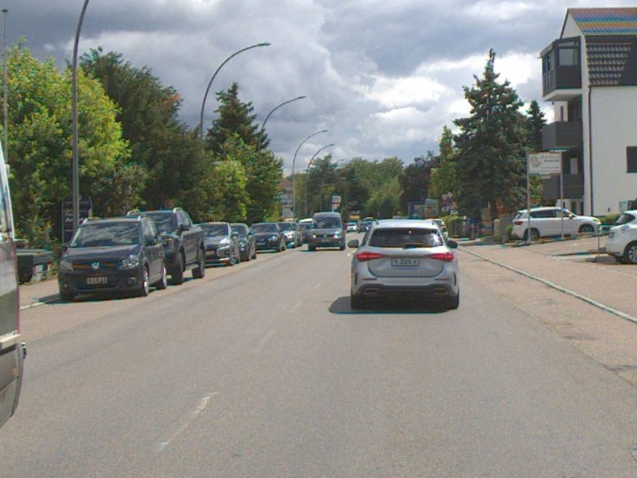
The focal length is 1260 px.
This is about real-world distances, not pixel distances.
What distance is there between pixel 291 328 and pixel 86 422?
769 centimetres

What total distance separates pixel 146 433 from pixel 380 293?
1099cm

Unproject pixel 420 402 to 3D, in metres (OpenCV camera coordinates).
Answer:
(0.83, 1.28, 10.32)

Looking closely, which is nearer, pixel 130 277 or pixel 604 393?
pixel 604 393

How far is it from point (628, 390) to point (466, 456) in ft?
10.9

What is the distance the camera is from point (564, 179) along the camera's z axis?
58.5m

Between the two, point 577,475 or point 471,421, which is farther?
point 471,421

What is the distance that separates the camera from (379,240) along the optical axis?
20.1 m

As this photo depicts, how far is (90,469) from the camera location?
25.9 ft

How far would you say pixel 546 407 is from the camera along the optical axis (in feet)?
33.0

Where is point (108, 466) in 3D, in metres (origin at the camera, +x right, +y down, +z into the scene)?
(-1.27, 1.32, 7.87)

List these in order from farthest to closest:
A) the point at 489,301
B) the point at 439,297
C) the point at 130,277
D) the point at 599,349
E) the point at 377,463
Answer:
the point at 130,277 → the point at 489,301 → the point at 439,297 → the point at 599,349 → the point at 377,463

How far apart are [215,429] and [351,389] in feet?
7.60

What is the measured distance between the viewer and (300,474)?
7567 mm

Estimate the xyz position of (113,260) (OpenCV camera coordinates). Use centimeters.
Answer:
(-413, 41, 2607)

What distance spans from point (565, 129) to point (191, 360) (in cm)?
5786

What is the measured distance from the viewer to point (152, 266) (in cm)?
2728

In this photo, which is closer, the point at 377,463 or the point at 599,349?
the point at 377,463

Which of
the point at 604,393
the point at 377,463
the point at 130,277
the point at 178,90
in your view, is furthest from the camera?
the point at 178,90

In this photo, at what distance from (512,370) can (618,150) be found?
184 feet

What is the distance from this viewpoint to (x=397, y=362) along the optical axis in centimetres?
1305

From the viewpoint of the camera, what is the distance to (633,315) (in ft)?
62.1

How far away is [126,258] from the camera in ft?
86.1
